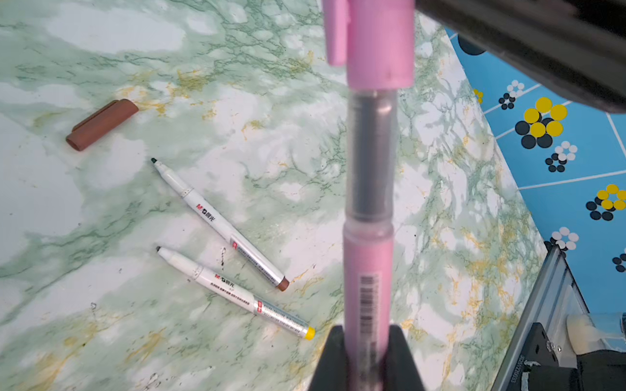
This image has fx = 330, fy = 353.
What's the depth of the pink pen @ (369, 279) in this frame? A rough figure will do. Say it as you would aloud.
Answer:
three inches
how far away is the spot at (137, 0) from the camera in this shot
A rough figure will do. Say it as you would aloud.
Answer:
eleven inches
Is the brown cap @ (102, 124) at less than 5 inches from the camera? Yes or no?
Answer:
no
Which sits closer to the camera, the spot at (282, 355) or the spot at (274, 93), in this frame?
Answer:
the spot at (282, 355)
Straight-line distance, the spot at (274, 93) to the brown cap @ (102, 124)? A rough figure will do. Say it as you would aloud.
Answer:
six inches
